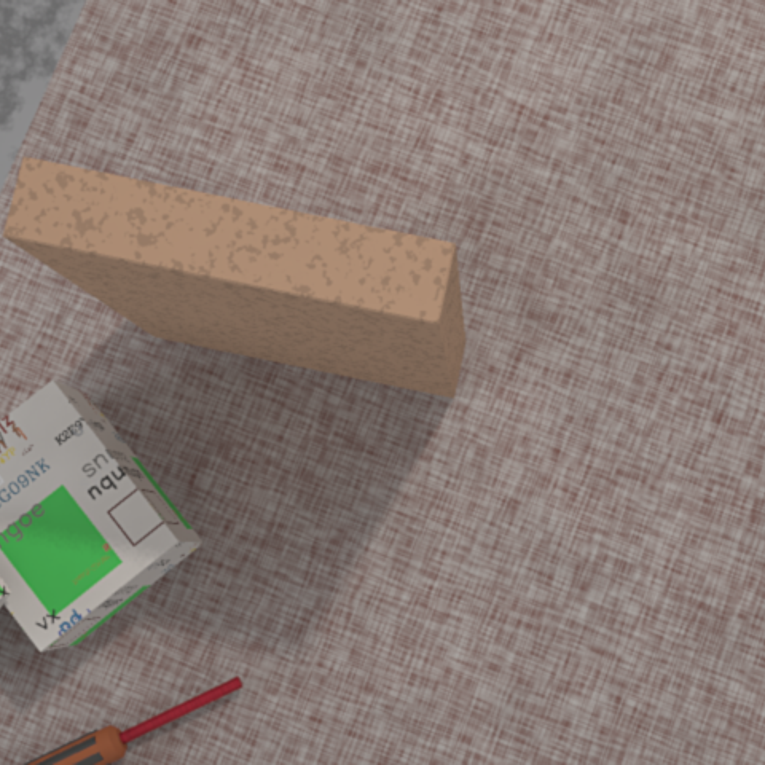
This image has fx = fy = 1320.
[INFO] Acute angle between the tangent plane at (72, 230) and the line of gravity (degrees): 90
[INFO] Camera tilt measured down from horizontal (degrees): 81
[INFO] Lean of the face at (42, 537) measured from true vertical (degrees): 90
